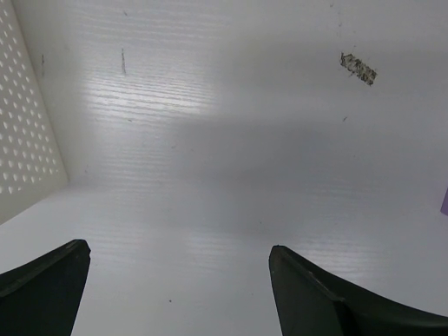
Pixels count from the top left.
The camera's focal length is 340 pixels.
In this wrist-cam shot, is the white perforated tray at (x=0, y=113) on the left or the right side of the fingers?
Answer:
left
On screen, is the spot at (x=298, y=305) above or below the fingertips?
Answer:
below
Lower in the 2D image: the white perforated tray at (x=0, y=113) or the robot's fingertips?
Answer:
the robot's fingertips
